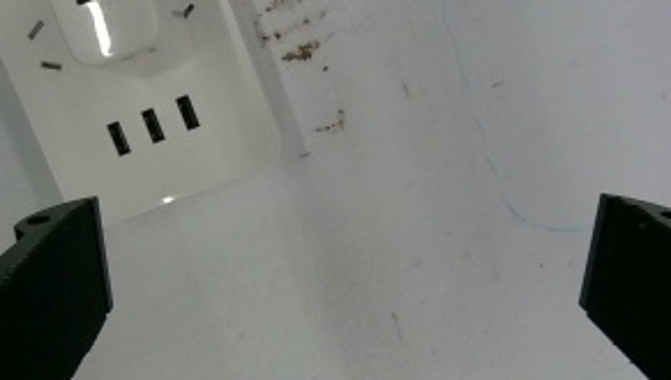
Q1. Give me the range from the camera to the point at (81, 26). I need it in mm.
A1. 172mm

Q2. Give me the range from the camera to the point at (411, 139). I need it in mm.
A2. 221mm

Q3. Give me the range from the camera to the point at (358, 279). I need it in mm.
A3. 229mm

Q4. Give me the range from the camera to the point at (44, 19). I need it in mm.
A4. 172mm

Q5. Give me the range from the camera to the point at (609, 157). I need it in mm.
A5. 231mm

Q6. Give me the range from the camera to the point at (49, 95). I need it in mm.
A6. 176mm

